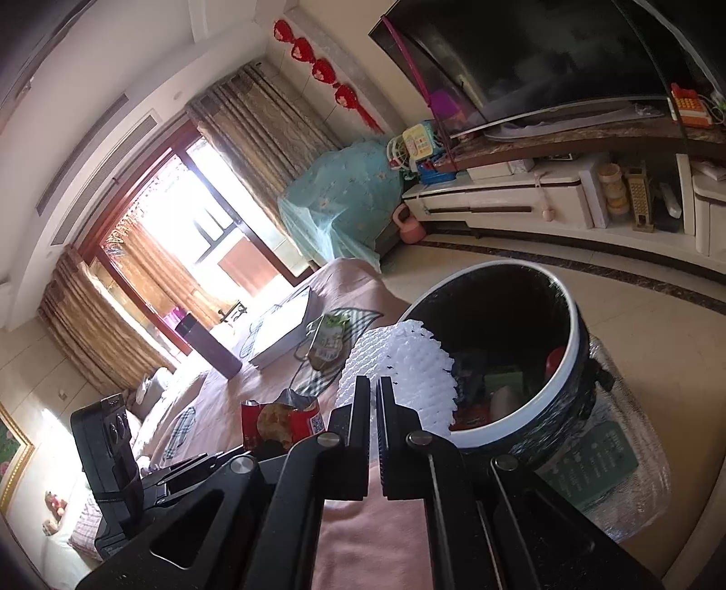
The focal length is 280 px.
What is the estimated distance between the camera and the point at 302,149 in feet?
7.41

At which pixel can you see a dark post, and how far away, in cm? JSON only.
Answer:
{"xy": [213, 345], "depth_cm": 61.1}

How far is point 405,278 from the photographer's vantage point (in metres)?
1.53

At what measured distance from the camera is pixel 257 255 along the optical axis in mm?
3594

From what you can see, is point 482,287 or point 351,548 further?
point 482,287

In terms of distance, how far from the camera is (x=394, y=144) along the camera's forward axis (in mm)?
1466

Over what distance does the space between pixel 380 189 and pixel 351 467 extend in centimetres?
175.0

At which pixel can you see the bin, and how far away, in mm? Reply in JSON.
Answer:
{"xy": [574, 318], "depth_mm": 173}

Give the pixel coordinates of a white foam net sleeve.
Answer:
(409, 372)

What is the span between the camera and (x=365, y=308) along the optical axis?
1.462 feet

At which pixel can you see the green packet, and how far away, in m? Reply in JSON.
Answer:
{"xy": [329, 341], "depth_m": 0.416}

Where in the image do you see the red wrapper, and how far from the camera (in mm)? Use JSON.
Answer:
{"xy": [282, 420], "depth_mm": 191}

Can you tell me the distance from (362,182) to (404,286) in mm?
744

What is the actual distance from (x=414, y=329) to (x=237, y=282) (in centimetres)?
397.6

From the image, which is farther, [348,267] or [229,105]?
[229,105]

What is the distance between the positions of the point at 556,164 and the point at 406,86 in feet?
3.37

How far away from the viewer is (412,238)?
5.772 ft

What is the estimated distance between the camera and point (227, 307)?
3.71m

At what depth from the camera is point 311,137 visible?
223.8cm

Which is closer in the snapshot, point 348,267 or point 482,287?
point 482,287

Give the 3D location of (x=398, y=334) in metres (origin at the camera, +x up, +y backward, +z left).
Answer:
(-0.014, -0.166, -0.018)

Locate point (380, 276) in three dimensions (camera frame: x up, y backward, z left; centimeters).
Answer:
(21.5, -171.4, -7.3)
